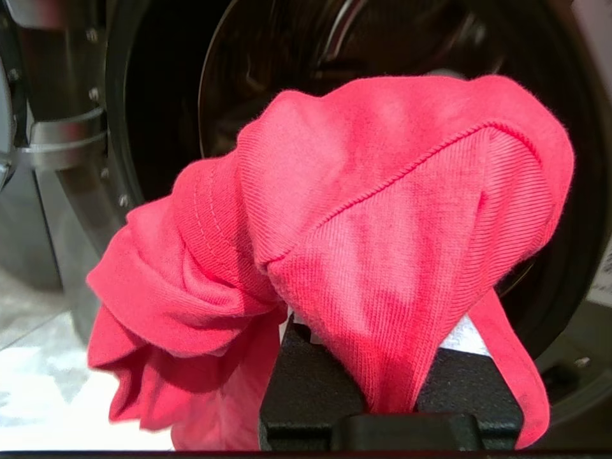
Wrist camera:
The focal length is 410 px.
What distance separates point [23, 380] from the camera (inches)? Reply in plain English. 28.6 inches.
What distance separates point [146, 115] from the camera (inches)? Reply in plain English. 16.9 inches.
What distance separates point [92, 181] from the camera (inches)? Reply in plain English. 19.1 inches.
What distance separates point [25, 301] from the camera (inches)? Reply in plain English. 32.1 inches.
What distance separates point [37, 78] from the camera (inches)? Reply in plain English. 14.6 inches.
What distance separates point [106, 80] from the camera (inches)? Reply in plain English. 15.6 inches.
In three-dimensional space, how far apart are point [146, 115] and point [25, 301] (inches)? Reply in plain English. I'd say 23.5 inches.
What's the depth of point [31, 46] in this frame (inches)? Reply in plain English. Depth: 13.9 inches.
